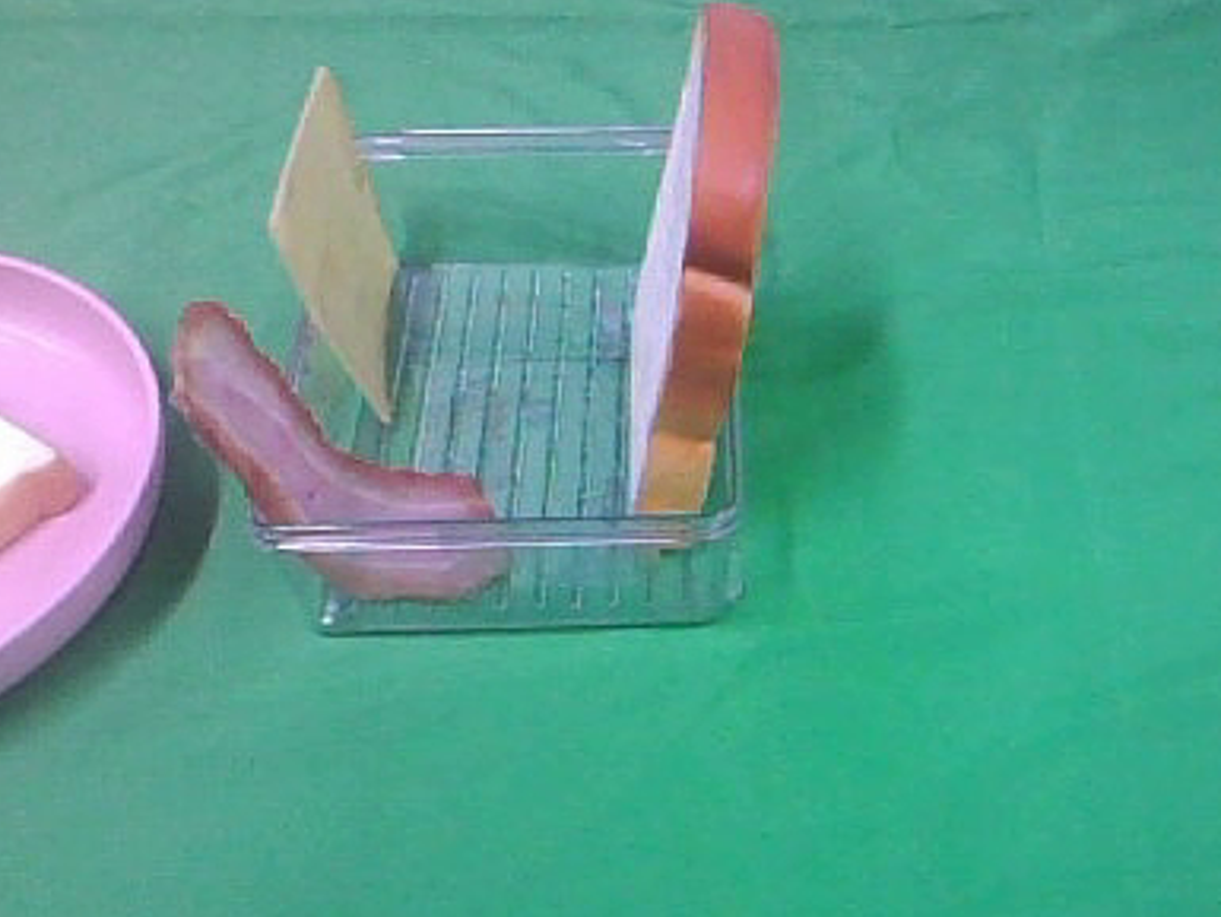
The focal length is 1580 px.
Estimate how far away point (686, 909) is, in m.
0.405
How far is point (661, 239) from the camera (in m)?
0.468
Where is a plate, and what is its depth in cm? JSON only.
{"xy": [26, 325], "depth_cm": 52.4}
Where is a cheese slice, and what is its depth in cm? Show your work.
Position in the image: (334, 195)
Endpoints: (295, 127), (390, 413)
Span in pixels = sqrt((390 - 295)**2 + (413 - 127)**2) = 301 px
True span ~ 9.1 cm
Depth = focal length * true span / span in pixels = 1580 * 9.1 / 301 = 47.8 cm
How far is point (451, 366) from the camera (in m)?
0.537
